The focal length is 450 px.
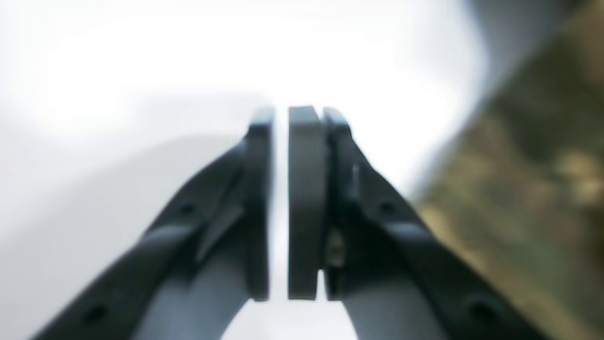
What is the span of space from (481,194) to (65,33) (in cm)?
13.9

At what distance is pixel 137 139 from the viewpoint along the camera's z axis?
129 mm

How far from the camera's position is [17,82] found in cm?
12.6

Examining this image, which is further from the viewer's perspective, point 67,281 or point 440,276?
point 67,281

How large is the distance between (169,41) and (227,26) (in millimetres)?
18

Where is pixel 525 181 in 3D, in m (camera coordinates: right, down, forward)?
(0.075, 0.004, 0.152)

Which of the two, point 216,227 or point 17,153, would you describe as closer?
point 216,227

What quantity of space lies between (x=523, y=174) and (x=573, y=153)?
1.8 centimetres

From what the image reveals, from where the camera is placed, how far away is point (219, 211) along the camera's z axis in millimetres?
84

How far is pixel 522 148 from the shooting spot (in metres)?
0.153

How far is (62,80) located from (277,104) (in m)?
0.063

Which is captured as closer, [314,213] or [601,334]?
[314,213]

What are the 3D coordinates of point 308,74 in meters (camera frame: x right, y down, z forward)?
(0.002, -0.030, 0.142)

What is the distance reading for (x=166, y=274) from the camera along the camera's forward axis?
0.224 ft

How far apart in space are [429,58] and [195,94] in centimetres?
7.8

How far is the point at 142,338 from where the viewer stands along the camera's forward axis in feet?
0.199

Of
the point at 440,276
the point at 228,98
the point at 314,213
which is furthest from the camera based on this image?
the point at 228,98

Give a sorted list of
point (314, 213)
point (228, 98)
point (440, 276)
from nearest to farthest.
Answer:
point (440, 276)
point (314, 213)
point (228, 98)

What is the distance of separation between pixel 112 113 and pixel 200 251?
0.071 meters

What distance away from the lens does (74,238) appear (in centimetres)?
12.5

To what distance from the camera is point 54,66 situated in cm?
12.8

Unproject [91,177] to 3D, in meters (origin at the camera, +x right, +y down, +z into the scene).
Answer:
(-0.060, 0.002, 0.126)

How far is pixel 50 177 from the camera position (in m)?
0.125
